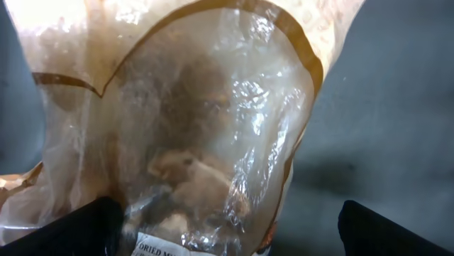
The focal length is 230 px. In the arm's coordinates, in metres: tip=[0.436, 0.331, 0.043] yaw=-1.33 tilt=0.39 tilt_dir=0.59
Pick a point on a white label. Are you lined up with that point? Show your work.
White label: at (154, 242)
Spot straight below the gripper: (225, 210)
Offset right in the picture ≈ -0.025 m
Offset up in the picture ≈ -0.009 m
Picture right, in the arm's axes = (cos(yaw), sin(yaw)) = (cos(-1.33), sin(-1.33)) = (0.238, -0.971)
Picture up, in the arm's axes = (-sin(yaw), cos(yaw)) = (0.971, 0.238)
Move = offset right × picture right + offset up × picture up = -0.025 × (0.238, -0.971) + (-0.009) × (0.971, 0.238) = (-0.015, 0.022) m
Goal = tip + move = (0.436, 0.331) + (-0.015, 0.022) = (0.421, 0.353) m
Length of the move = √((-0.015)² + 0.022²) = 0.027 m
Lined up (within 0.02 m)? 0.027 ≥ 0.02, so no
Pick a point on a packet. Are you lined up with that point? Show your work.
Packet: at (179, 81)
Spot straight below the gripper: (225, 210)
Offset right in the picture ≈ -0.021 m
Offset up in the picture ≈ 0.053 m
Picture right, in the arm's axes = (cos(yaw), sin(yaw)) = (cos(-1.33), sin(-1.33)) = (0.238, -0.971)
Picture up, in the arm's axes = (-sin(yaw), cos(yaw)) = (0.971, 0.238)
Move = offset right × picture right + offset up × picture up = -0.021 × (0.238, -0.971) + 0.053 × (0.971, 0.238) = (0.046, 0.033) m
Goal = tip + move = (0.436, 0.331) + (0.046, 0.033) = (0.482, 0.364) m
Length of the move = √(0.046² + 0.033²) = 0.057 m
Lined up (within 0.02 m)? 0.057 ≥ 0.02, so no
